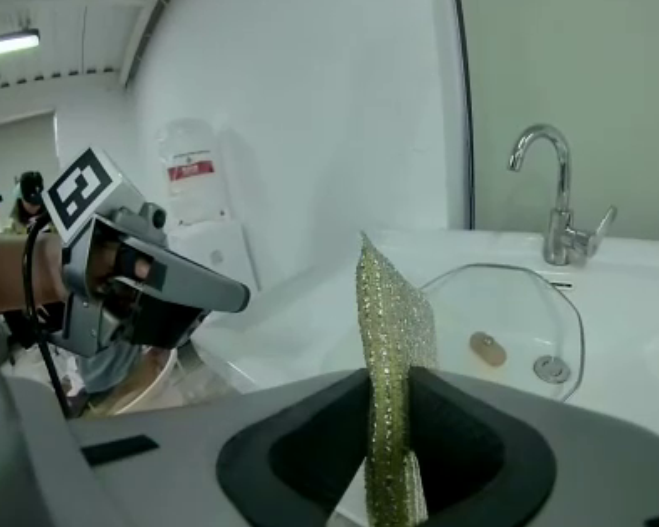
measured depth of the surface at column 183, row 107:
57.4 inches
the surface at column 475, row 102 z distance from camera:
20.5 inches
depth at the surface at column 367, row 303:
4.4 inches
